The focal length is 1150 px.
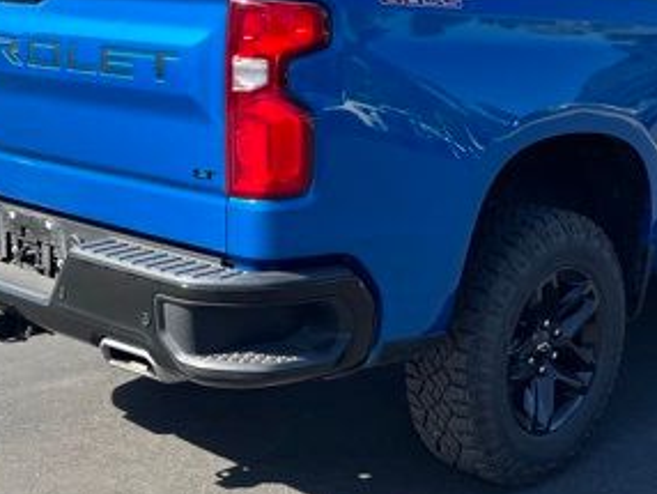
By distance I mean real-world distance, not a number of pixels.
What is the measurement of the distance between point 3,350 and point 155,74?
2.49 meters

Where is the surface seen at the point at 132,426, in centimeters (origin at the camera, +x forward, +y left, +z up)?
(427, 68, -63)

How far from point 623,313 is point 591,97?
777 mm

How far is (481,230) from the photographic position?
3.42m

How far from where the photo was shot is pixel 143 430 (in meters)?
4.22

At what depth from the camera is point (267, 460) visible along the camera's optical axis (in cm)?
394

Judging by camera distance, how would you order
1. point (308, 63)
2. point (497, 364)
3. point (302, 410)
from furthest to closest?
point (302, 410) → point (497, 364) → point (308, 63)

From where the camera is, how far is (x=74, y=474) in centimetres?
388

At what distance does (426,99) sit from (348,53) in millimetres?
284

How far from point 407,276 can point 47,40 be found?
1.20 m

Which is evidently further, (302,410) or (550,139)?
(302,410)

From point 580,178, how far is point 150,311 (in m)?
1.68

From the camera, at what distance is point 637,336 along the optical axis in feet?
17.0

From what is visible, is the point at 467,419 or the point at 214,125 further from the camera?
the point at 467,419

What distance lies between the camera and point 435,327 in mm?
3200

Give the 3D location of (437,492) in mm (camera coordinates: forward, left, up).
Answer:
(3677, -347, -772)

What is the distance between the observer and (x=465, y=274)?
10.9 ft

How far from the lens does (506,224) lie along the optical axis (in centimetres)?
343

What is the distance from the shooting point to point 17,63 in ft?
11.2

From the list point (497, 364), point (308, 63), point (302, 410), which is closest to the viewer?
point (308, 63)

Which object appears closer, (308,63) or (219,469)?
(308,63)

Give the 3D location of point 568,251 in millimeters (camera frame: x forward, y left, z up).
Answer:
(3493, -736, -16)

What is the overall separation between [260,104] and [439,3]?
59 centimetres
